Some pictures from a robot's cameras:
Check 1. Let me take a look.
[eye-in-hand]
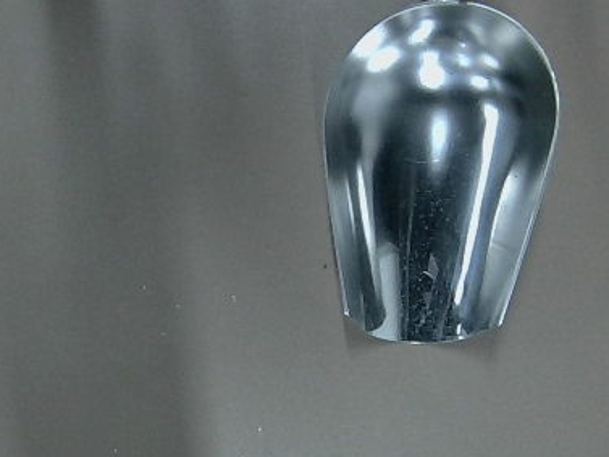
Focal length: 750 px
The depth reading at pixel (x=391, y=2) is 36.2 cm.
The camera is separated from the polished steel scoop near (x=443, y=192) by 32.7 cm.
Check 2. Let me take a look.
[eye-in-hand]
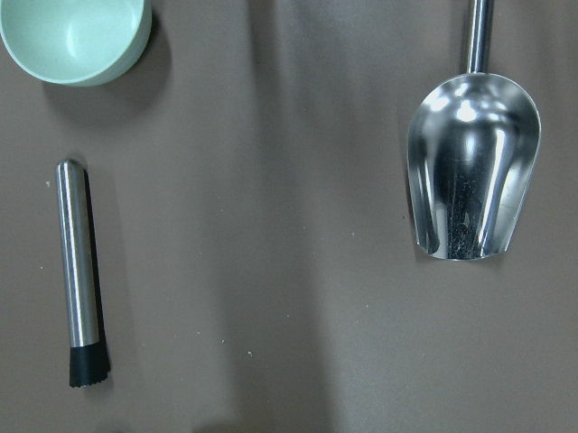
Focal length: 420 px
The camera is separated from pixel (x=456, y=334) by 34.9 cm.
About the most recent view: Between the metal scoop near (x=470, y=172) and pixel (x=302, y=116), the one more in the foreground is the metal scoop near (x=470, y=172).
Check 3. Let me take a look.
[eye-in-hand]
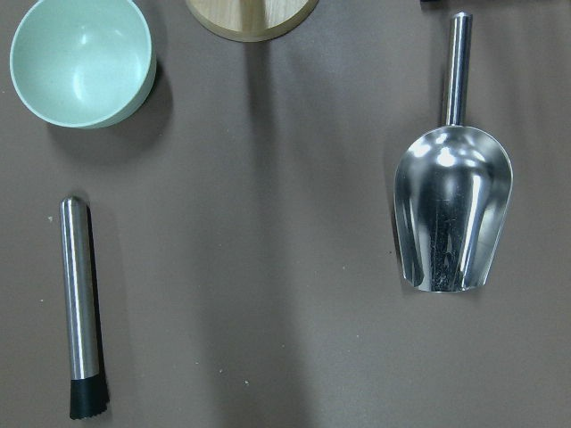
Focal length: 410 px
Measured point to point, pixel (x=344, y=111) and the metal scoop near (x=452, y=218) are 14.0 cm apart.
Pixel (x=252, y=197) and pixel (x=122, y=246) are 13.8 cm apart.
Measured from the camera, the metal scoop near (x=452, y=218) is 35.2 cm away.
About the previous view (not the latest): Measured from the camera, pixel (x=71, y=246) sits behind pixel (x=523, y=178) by 6.7 cm.
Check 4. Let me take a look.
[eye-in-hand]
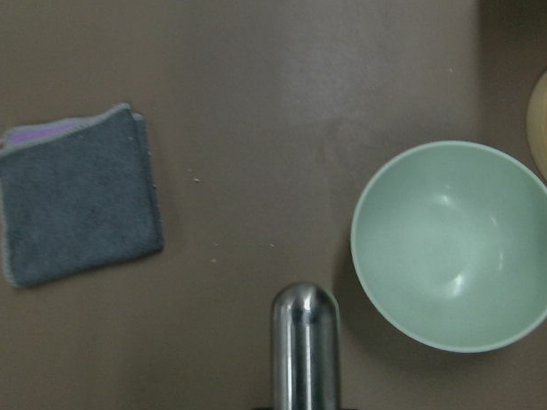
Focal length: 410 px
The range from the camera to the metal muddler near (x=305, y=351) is 13.5 cm.
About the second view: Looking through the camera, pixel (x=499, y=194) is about 31.9 cm away.
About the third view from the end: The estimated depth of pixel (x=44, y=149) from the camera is 40.9 cm.
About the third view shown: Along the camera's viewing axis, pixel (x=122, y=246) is 40.8 cm out.
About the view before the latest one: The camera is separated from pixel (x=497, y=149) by 33.4 cm.
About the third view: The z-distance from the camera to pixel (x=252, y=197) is 39.9 cm.
